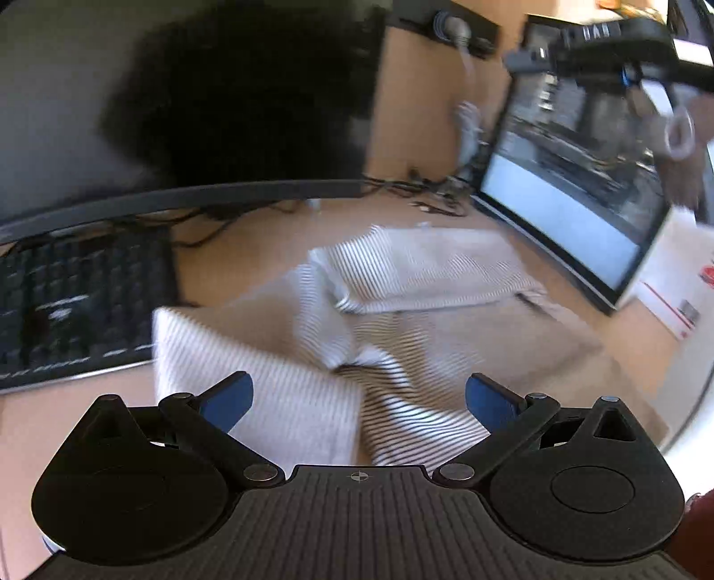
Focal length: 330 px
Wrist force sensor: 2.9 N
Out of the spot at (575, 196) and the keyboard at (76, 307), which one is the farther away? The spot at (575, 196).
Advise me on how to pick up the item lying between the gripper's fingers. Pinch a raised fold gently and lift slowly so the cloth doesn't snag or stretch.
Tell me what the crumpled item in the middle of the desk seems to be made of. It seems to be made of a soft, ribbed knit fabric.
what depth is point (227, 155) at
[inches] 9.6 inches.
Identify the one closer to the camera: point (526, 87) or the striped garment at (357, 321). The striped garment at (357, 321).
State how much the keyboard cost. Can't tell from a photo.
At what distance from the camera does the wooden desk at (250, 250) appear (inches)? 14.5 inches.
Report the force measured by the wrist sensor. The wrist sensor measures a force of 2.9 N.
